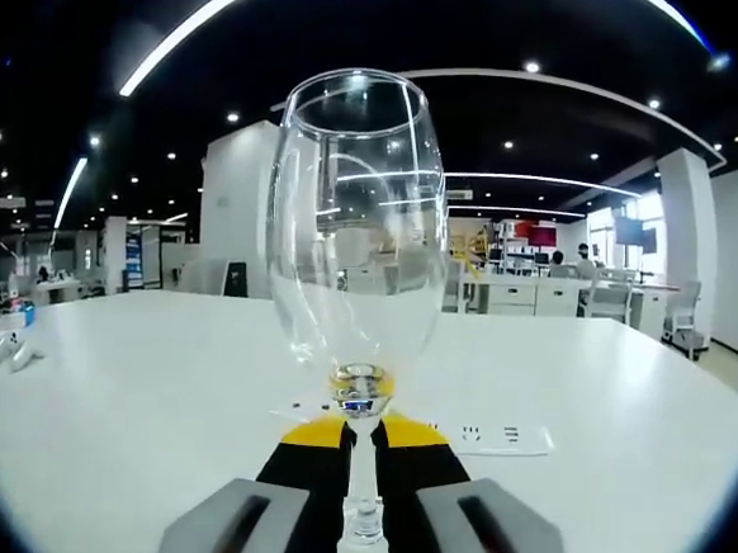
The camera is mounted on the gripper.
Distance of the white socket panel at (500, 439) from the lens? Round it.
0.2m.

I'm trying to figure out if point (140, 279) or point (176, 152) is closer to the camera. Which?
Point (176, 152).

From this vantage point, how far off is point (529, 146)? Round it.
3.1m.

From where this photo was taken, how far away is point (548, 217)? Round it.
4.4m.

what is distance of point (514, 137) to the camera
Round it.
3.0m.

